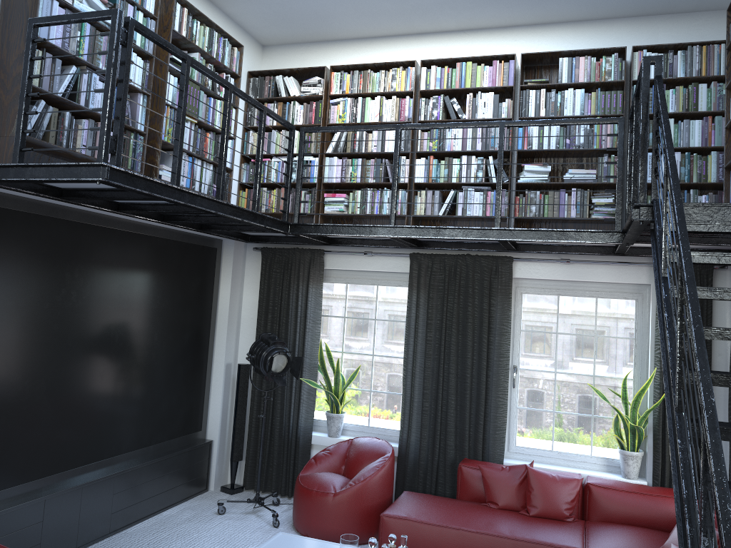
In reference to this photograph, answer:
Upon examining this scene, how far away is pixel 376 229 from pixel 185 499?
303 cm

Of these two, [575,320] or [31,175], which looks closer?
[31,175]

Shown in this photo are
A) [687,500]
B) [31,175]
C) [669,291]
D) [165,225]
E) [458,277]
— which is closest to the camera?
[687,500]

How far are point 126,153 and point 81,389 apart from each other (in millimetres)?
1734

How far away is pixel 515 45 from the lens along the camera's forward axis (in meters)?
5.83

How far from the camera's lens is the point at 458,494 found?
523cm

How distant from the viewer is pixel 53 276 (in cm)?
431

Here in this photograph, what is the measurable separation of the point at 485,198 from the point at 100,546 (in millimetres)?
4069

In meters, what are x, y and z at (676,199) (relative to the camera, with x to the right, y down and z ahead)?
(1.26, -0.20, 2.57)

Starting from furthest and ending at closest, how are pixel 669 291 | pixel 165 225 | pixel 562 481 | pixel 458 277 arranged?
1. pixel 458 277
2. pixel 165 225
3. pixel 562 481
4. pixel 669 291

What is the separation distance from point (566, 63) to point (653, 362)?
2605 mm

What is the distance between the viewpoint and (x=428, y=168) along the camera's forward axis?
18.7ft

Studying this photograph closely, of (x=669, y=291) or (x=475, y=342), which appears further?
(x=475, y=342)

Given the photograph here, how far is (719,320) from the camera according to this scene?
5070 millimetres

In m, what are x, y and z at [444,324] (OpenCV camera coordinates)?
(0.71, 0.68, 5.65)

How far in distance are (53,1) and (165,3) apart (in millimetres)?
1186

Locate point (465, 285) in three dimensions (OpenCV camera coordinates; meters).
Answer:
(0.89, 0.33, 5.67)

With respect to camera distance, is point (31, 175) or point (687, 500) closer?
point (687, 500)

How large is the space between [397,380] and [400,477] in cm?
86

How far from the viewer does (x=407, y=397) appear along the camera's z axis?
5.73m

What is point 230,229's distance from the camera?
18.2 ft

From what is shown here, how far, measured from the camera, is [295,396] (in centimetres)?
603

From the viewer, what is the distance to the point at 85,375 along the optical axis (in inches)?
182
